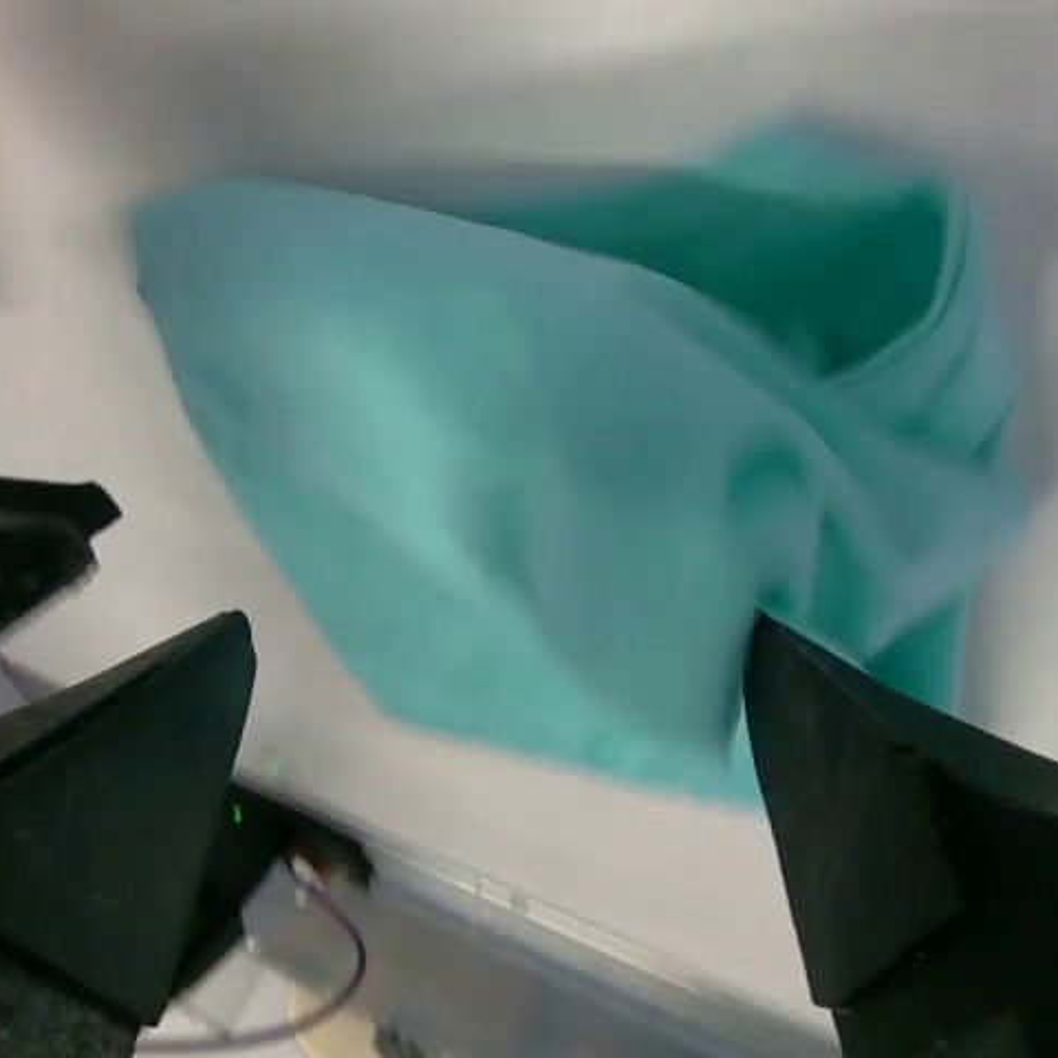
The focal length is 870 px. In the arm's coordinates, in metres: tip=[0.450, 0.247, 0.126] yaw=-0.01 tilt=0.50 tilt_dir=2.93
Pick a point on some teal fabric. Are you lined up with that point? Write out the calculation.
Teal fabric: at (774, 358)
Going straight down, the gripper lands at: (544, 562)
Error right in the image ≈ 0.024 m
Error up in the image ≈ 0.022 m
Image right, in the arm's axes = (cos(yaw), sin(yaw)) = (cos(-0.01), sin(-0.01)) = (1.000, -0.010)
Image up, in the arm's axes = (-sin(yaw), cos(yaw)) = (0.010, 1.000)
Move = error right × image right + error up × image up = 0.024 × (1.000, -0.010) + 0.022 × (0.010, 1.000) = (0.024, 0.022) m
New position = tip + move = (0.450, 0.247) + (0.024, 0.022) = (0.474, 0.269) m
Length of the move = √(0.024² + 0.022²) = 0.033 m
Lined up (within 0.02 m)? 0.033 ≥ 0.02, so no
